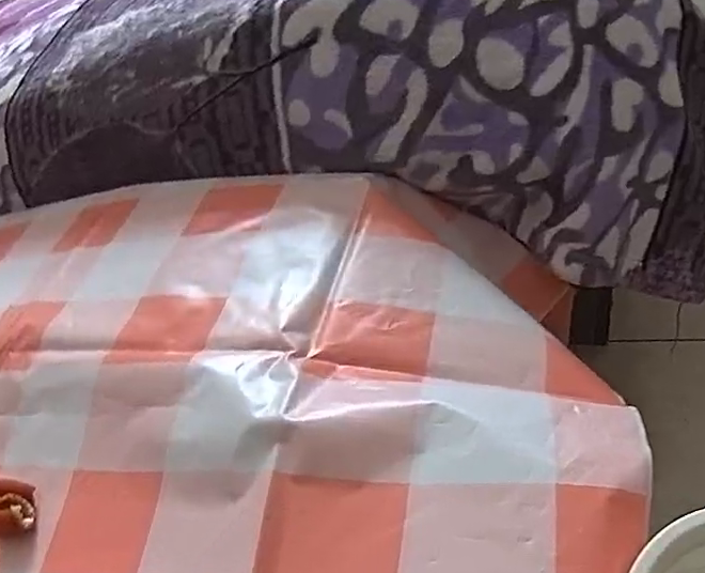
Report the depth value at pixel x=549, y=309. 0.464 m
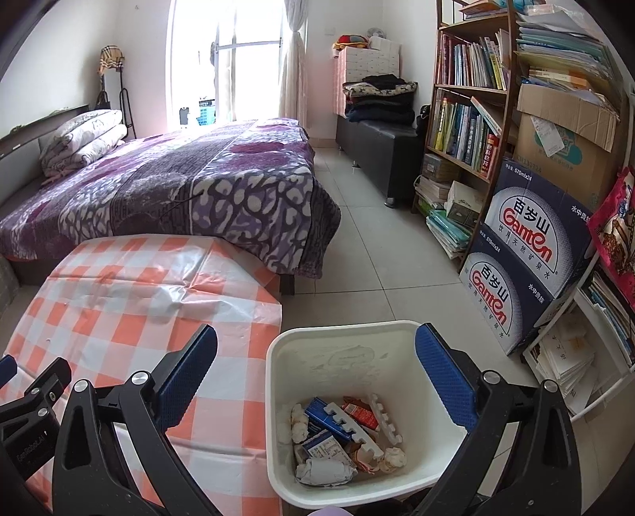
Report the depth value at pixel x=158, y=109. 1.795 m
